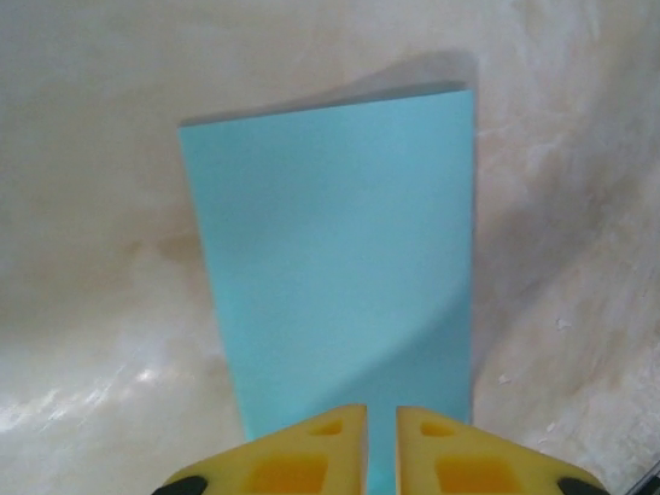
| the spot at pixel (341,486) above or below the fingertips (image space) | below |
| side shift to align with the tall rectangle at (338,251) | left 0.013 m |
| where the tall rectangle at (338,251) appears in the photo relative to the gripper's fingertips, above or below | above |
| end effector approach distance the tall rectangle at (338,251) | 0.060 m |
